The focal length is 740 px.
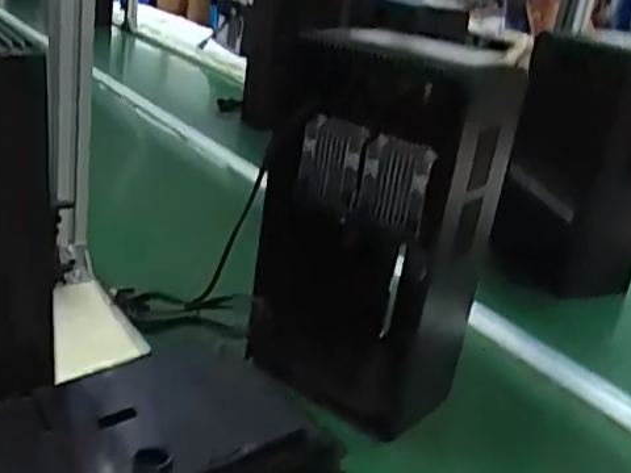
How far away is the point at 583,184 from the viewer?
1019 millimetres

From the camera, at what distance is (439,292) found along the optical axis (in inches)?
27.81

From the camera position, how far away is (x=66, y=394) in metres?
0.457

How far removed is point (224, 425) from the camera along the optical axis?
1.637ft

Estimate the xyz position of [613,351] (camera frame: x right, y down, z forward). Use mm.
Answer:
(446, 172, 1132)

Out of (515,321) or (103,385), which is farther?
(515,321)

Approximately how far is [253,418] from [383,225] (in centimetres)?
26.4

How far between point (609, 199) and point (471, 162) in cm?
50.1

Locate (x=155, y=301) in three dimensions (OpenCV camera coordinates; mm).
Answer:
(-179, 73, 827)

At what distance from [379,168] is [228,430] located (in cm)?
28.4

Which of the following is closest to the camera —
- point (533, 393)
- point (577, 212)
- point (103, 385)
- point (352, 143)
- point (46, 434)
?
point (46, 434)

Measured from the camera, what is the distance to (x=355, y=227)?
2.324 feet

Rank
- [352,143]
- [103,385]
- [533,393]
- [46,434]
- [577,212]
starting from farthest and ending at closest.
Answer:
[577,212], [533,393], [352,143], [103,385], [46,434]

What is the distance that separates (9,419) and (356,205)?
1.270 ft

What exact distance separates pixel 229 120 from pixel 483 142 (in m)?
1.349

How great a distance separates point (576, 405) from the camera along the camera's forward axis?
30.10 inches

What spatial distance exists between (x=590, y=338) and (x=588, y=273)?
104 mm

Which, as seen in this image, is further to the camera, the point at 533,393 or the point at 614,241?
the point at 614,241

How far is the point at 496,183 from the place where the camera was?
69.9cm

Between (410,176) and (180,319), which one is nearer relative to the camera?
(410,176)

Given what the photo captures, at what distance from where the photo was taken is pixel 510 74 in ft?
1.975

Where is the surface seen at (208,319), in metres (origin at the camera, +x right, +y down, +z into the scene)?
(-0.115, 0.089, 0.791)

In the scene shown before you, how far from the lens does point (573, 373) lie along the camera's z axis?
911 mm
